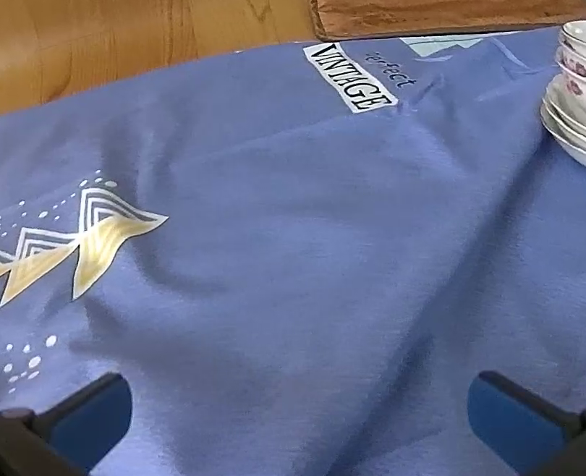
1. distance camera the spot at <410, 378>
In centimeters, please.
around 19.0 centimeters
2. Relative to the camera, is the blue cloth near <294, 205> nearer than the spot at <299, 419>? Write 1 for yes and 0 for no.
0
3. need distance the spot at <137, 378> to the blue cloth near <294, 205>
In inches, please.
around 5.2 inches
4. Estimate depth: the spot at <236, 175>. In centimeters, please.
around 32.6 centimeters
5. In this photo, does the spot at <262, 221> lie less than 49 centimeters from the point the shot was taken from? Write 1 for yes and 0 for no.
1
